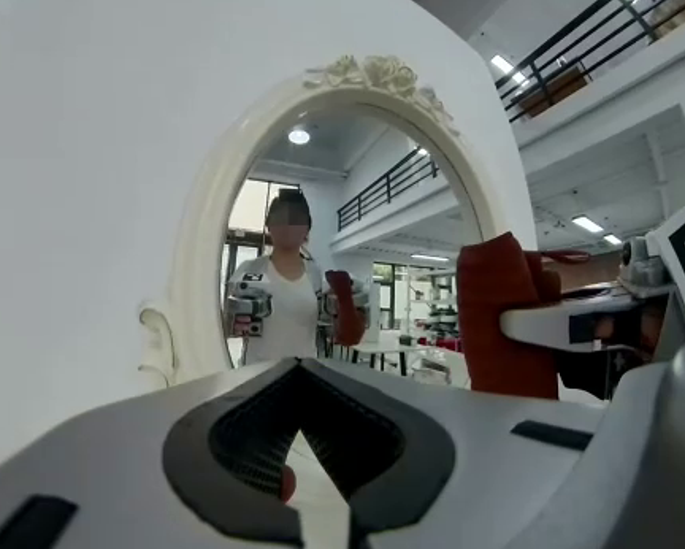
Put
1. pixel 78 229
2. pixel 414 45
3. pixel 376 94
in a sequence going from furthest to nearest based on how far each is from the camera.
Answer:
pixel 414 45
pixel 376 94
pixel 78 229

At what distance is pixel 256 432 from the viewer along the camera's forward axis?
0.076m

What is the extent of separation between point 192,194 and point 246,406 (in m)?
0.233

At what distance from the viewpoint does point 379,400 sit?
0.080m

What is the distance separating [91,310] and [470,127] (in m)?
0.714

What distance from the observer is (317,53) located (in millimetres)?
291

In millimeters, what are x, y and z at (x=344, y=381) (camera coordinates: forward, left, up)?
(94, -2, -43)

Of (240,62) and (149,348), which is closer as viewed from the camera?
(149,348)

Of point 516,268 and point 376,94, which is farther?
point 376,94

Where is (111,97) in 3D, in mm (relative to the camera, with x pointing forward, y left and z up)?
(165, 289, 224)

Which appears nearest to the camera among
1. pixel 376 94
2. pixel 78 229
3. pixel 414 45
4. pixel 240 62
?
pixel 78 229

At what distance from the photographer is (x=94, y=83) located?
0.490 feet

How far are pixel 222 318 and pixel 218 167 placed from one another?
16.7cm

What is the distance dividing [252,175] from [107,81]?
0.262 meters

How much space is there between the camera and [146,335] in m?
0.193

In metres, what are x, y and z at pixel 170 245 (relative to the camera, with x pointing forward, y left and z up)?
(0.206, 0.177, 0.027)

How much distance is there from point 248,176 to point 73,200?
0.214 m

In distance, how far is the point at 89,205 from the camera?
0.165 metres

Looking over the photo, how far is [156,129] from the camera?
0.195 m

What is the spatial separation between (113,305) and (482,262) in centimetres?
34.8

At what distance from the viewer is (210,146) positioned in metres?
0.223

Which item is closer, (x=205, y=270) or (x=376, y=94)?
(x=205, y=270)

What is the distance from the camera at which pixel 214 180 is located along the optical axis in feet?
0.727
